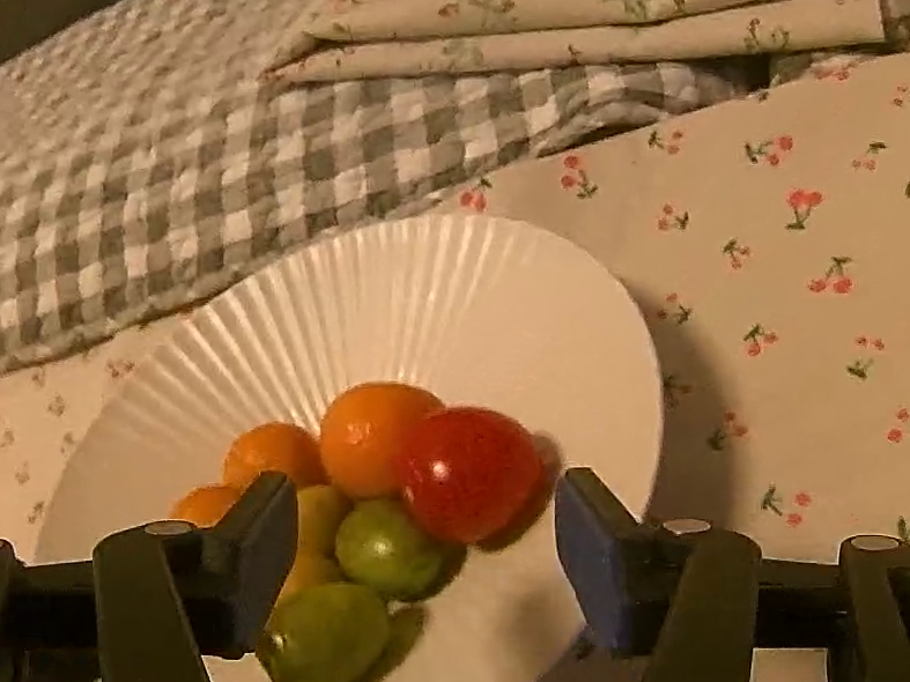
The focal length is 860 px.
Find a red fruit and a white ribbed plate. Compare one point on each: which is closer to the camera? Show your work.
Red fruit: at (467, 466), depth ≈ 22.0 cm
White ribbed plate: at (480, 310), depth ≈ 28.9 cm
Depths: 22.0 < 28.9
Answer: red fruit
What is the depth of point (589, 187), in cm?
32.9
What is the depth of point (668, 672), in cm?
6.7
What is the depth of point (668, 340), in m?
0.274
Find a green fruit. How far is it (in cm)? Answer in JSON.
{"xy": [325, 634], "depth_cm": 20.3}
